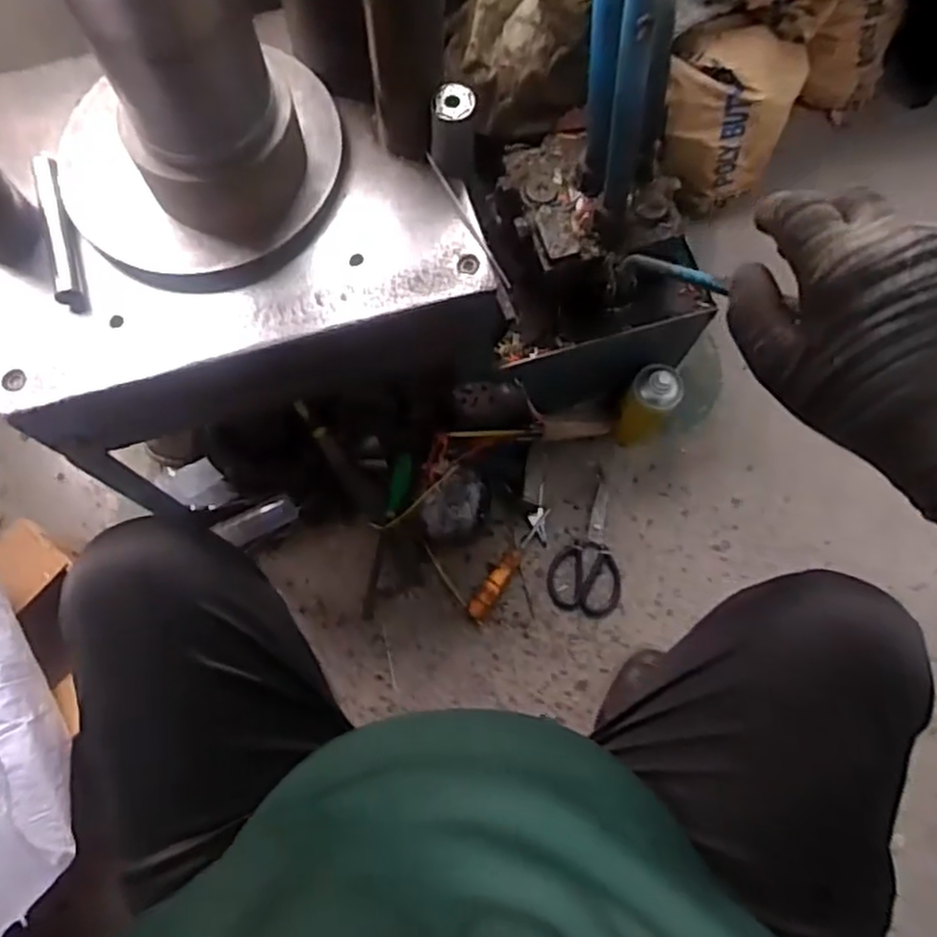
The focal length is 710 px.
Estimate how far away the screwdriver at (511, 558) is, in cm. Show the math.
Edges: (547, 508), (472, 621)
Real span parallel to the image plane ≈ 19.1 cm
Apparent span = √((547 − 472)² + (621 − 508)²) = 136 px
Distance = focal length × real span ÷ apparent span = 710 × 19.1 ÷ 136 = 99.7 cm
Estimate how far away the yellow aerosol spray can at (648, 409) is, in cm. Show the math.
Edges: (673, 367), (620, 444)
Real span parallel to the image plane ≈ 12.9 cm
Apparent span = √((673 − 620)² + (444 − 367)²) = 93 px
Distance = focal length × real span ÷ apparent span = 710 × 12.9 ÷ 93 = 98.5 cm
